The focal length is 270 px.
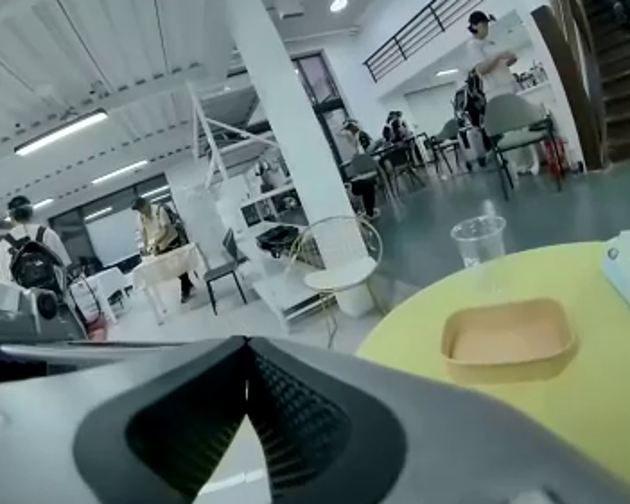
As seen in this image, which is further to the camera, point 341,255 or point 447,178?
point 447,178

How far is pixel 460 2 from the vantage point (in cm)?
411.8

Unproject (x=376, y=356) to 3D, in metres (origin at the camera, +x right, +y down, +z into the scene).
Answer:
(0.105, 0.174, 0.460)

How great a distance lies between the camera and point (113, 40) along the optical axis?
4.924ft

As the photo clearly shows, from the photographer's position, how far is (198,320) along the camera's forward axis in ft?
9.006

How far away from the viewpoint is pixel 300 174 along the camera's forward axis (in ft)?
5.770

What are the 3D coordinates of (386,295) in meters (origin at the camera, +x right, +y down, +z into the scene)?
(0.456, 0.276, 1.766)

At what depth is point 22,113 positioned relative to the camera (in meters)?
1.581

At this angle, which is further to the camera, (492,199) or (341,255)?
(492,199)

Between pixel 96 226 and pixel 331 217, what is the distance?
181.96 inches

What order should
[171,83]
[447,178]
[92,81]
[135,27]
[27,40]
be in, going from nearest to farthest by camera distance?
[27,40]
[135,27]
[92,81]
[171,83]
[447,178]

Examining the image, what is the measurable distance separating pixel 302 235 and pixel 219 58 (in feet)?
7.238

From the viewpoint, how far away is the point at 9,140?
1786 mm

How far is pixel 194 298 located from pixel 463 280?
3.579 metres

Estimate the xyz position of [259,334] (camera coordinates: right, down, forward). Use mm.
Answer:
(-419, 659, 2105)

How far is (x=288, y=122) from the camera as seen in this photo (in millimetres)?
1668

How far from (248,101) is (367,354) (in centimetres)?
221.3

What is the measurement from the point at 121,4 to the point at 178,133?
3045mm

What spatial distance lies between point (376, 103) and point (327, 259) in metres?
6.734

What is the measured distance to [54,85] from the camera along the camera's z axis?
154.3cm

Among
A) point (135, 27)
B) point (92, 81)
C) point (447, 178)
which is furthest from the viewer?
point (447, 178)

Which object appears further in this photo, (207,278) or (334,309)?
(207,278)

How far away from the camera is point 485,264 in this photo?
461mm
